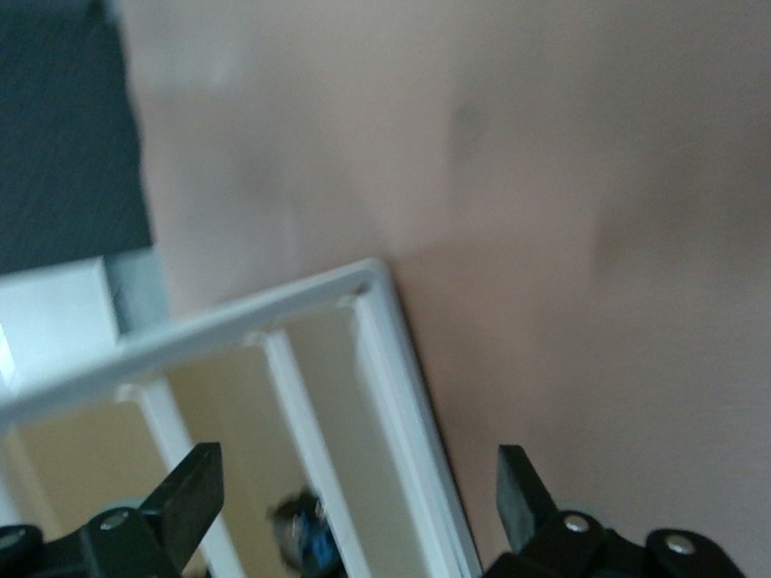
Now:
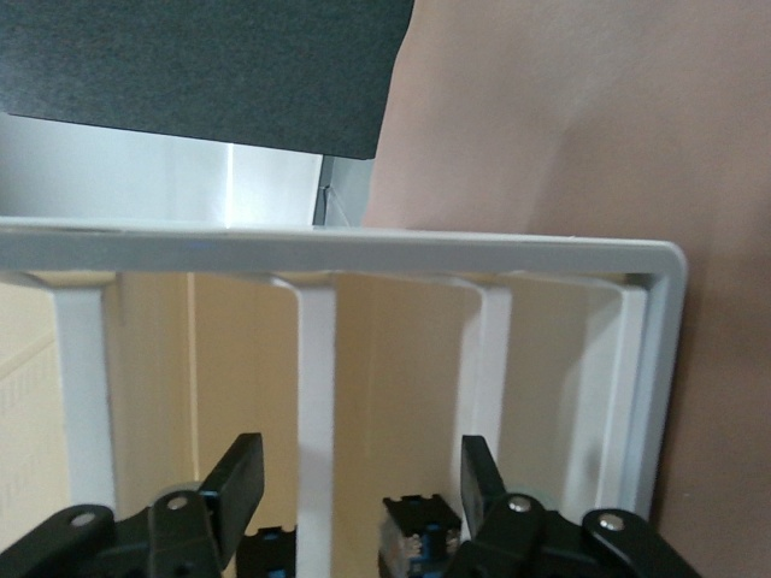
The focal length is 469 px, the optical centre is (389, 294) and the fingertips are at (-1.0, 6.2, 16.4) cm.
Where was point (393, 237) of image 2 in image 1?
[188, 329]
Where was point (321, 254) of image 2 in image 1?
[134, 365]
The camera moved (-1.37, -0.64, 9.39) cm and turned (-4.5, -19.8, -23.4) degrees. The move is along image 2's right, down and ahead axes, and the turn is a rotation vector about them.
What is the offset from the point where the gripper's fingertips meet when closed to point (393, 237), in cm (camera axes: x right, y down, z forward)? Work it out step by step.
Same point in image 1: (188, 329)
Lens distortion: small
With the camera's turn undone = (188, 329) rotated by (4.5, 19.8, 23.4) degrees = (366, 246)
Shift in x = 366 - 393 = -27 px
Pixels from centre = 366 - 389 = -23 px
Depth = (focal length · move right - pixels from centre · move ahead) / shift = (469 · (-1.37) - (-23) · 9.39) / (-27) = (-642.53 - (-215.97)) / (-27) = -426.56 / (-27) = 15.8 cm
Right of the camera = (x - centre x) · depth / focal length = (393 - 389) · 15.8 / 469 = 0.1 cm
Down from the camera = (y - centre y) · depth / focal length = (237 - 294) · 15.8 / 469 = -1.9 cm
From the fingertips = (right, down, depth) - fingertips = (0.1, -1.9, 15.8) - (-1.0, 6.2, 16.4) = (1.1, -8.1, -0.6) cm
Between the fingers? no
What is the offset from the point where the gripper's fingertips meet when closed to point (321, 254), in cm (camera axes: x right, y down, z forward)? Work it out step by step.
Same point in image 1: (134, 365)
Lens distortion: small
With the camera's turn undone = (134, 365) rotated by (4.5, 19.8, 23.4) degrees = (314, 258)
Shift in x = 314 - 321 = -7 px, too small to triangulate
Depth by eye ≈ 14.6 cm
Right of the camera = (x - centre x) · depth / focal length = (321 - 389) · 14.6 / 469 = -2.1 cm
Down from the camera = (y - centre y) · depth / focal length = (254 - 294) · 14.6 / 469 = -1.2 cm
From the fingertips = (right, down, depth) - fingertips = (-2.1, -1.2, 14.6) - (-1.0, 6.2, 16.4) = (-1.1, -7.4, -1.8) cm
Between the fingers? no
